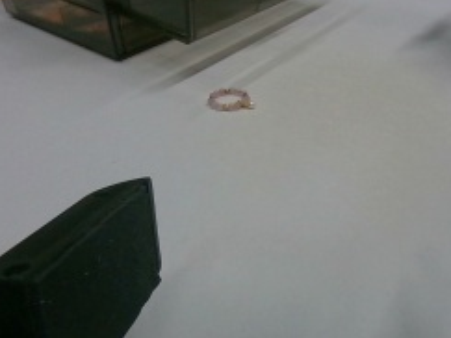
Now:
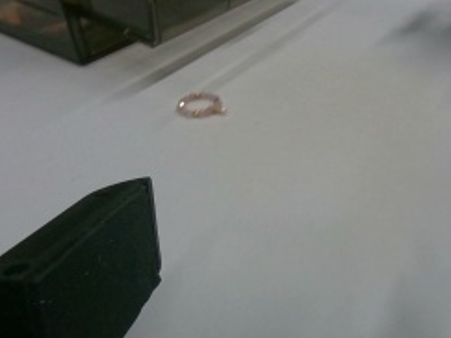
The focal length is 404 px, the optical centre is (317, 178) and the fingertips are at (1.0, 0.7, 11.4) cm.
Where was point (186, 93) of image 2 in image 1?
[216, 88]
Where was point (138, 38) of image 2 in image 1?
[174, 35]
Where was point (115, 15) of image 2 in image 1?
[153, 14]
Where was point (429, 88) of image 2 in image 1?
[448, 92]
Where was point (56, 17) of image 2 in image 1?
[97, 15]
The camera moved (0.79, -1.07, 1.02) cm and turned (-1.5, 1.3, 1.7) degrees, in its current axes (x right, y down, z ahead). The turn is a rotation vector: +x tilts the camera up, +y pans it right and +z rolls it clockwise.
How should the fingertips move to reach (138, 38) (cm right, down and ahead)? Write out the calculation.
In image 1: (174, 35)
Lens distortion: small
With the camera's turn undone = (174, 35) rotated by (1.5, -1.3, -1.7) degrees = (158, 26)
Disparity in x = 158 - 138 = 20 px
Pixels from centre = 158 - 317 = -159 px
Depth = (focal length * move right - pixels from centre * move ahead) / disparity = (404 * 0.79 - (-159) * 1.02) / 20 = (319.16 - (-162.18)) / 20 = 481.34 / 20 = 24.1 cm
Right of the camera ≈ -10.8 cm
Down from the camera ≈ -8.5 cm
Offset = (right, down, depth) - fingertips = (-10.8, -8.5, 24.1) - (1.0, 0.7, 11.4) = (-11.8, -9.2, 12.7) cm
Between the fingers? no
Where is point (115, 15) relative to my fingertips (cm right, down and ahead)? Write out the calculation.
In image 1: (153, 14)
Lens distortion: small
With the camera's turn undone = (153, 14) rotated by (1.5, -1.3, -1.7) degrees = (135, 5)
Disparity in x = 135 - 115 = 20 px
Pixels from centre = 135 - 317 = -182 px
Depth = (focal length * move right - pixels from centre * move ahead) / disparity = (404 * 0.79 - (-182) * 1.02) / 20 = (319.16 - (-185.64)) / 20 = 504.8 / 20 = 25.2 cm
Right of the camera ≈ -12.7 cm
Down from the camera ≈ -10.3 cm
Offset = (right, down, depth) - fingertips = (-12.7, -10.3, 25.2) - (1.0, 0.7, 11.4) = (-13.7, -11.0, 13.8) cm
Between the fingers? no
